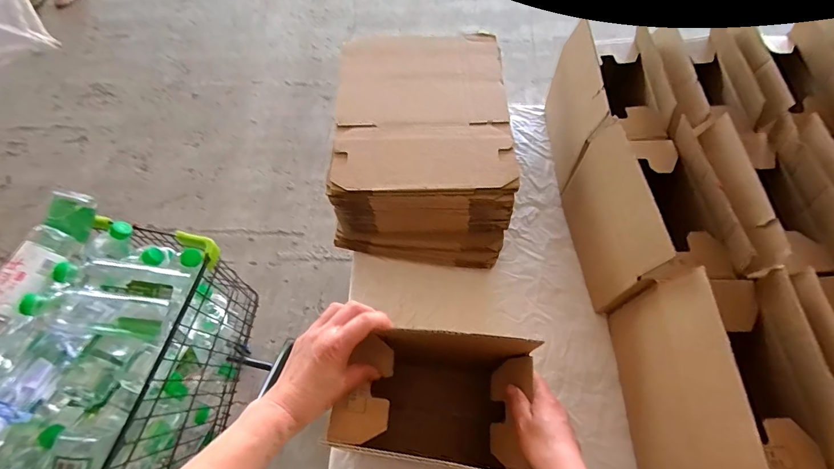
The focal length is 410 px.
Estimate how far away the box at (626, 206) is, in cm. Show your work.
Opposite edges: (597, 132), (657, 279)
Real size ≈ 24.2 cm
Apparent size = √((657 − 597)² + (279 − 132)²) = 159 px
Depth = focal length × real size / apparent size = 410 × 24.2 / 159 = 62.4 cm
